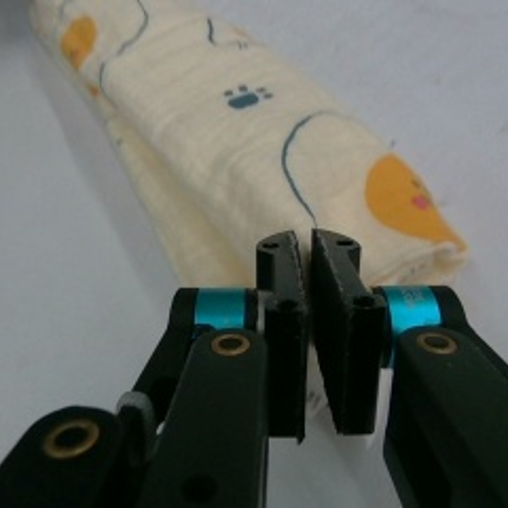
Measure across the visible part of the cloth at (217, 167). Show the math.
True span ≈ 8.2 cm
Edge pixels: (160, 235), (298, 72)
Span in pixels = √((298 − 160)² + (235 − 72)²) = 214 px
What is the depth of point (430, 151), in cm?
16.1
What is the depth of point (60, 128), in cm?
22.6
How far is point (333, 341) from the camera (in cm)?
8.6
